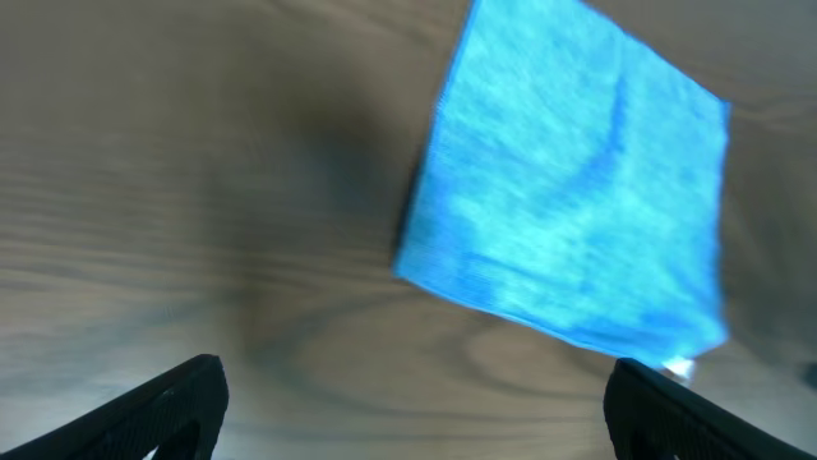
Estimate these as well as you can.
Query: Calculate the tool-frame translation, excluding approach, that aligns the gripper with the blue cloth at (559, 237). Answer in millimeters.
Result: 114 mm to the right / 71 mm down
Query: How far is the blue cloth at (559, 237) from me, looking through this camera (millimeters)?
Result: 317 mm
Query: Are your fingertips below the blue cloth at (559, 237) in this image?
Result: yes
